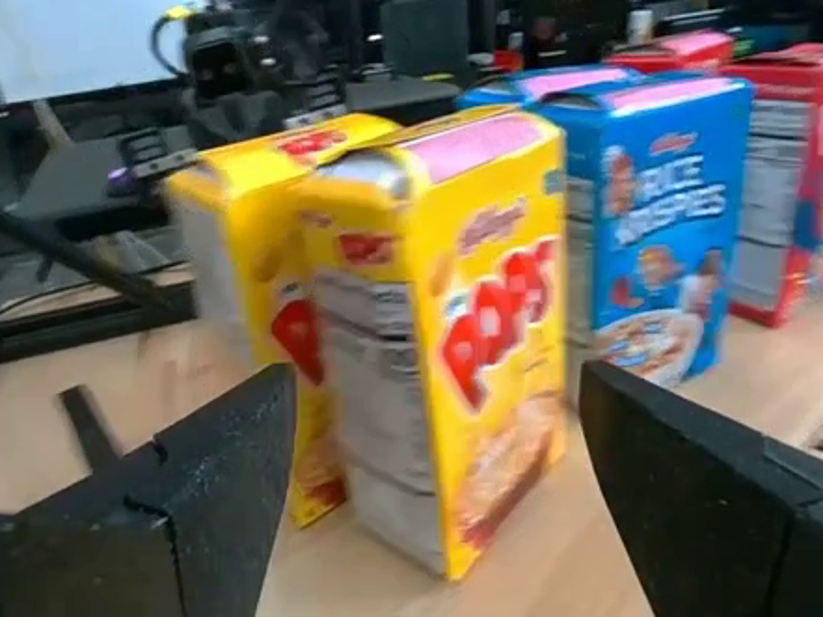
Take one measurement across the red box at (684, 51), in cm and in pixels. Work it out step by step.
Real span ≈ 6.9 cm
Endpoints: (615, 53), (732, 50)
Apparent span = √((732 − 615)² + (53 − 50)²) = 117 px
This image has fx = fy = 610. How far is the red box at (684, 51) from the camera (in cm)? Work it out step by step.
Distance from the camera = focal length × real span / apparent span = 610 × 6.9 / 117 = 36.0 cm
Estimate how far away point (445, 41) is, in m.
3.208
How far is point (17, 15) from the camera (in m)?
2.753
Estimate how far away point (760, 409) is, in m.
0.267
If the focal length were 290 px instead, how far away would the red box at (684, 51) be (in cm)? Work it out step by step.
Distance from the camera = focal length × real span / apparent span = 290 × 6.9 / 117 = 17.1 cm
